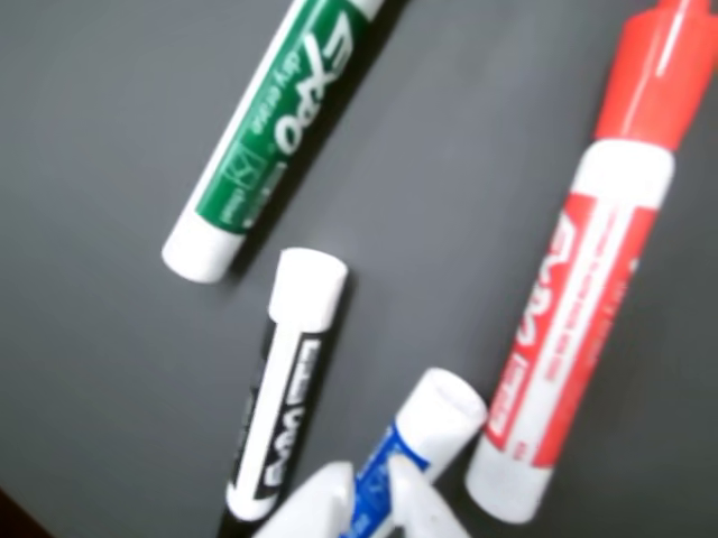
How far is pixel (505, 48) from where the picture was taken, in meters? 0.092 m
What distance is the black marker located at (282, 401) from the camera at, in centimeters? 11.6 cm
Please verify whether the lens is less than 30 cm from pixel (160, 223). Yes
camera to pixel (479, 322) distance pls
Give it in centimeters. 10.9 cm
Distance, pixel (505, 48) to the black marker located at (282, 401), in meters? 0.110 m
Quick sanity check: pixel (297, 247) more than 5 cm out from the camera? Yes
